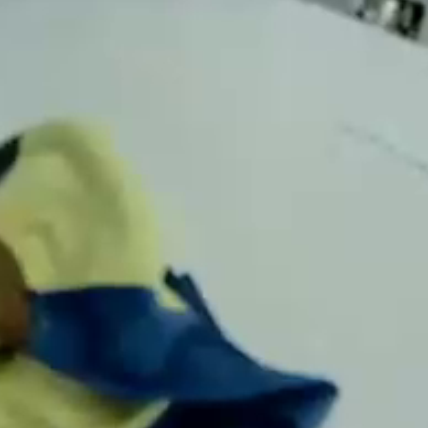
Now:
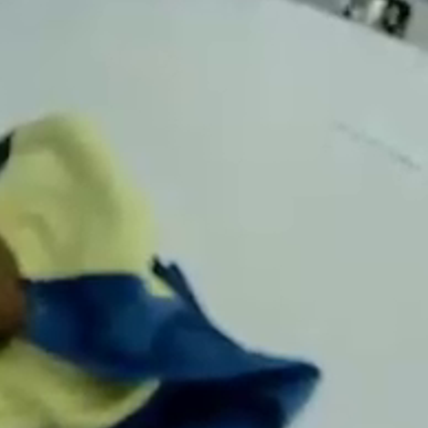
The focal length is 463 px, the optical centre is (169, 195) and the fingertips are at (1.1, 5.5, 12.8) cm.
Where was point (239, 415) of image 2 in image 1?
out of view
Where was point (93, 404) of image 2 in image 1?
[100, 423]
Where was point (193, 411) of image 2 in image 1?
out of view
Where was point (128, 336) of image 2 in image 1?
[138, 352]
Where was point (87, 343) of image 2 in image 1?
[93, 359]
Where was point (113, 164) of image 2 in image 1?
[124, 170]
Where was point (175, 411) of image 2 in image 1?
out of view
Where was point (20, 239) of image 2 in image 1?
[26, 248]
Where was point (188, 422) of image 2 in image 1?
out of view
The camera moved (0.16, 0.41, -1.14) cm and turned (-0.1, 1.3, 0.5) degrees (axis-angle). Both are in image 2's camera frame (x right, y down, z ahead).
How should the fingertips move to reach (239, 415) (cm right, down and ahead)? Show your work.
Match in image 1: out of view, so can't triangulate
Depth by eye ≈ 21.2 cm
Right of the camera ≈ 3.5 cm
Down from the camera ≈ 11.0 cm
Offset = (right, down, depth) - fingertips = (3.5, 11.0, 21.2) - (1.1, 5.5, 12.8) = (2.4, 5.5, 8.4) cm
Between the fingers? no
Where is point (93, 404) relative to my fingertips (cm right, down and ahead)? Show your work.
Match in image 1: (100, 423)
Lens distortion: too large to triangulate
Depth by eye ≈ 20.0 cm
Right of the camera ≈ -3.5 cm
Down from the camera ≈ 9.8 cm
Offset = (right, down, depth) - fingertips = (-3.5, 9.8, 20.0) - (1.1, 5.5, 12.8) = (-4.6, 4.3, 7.2) cm
Between the fingers? no
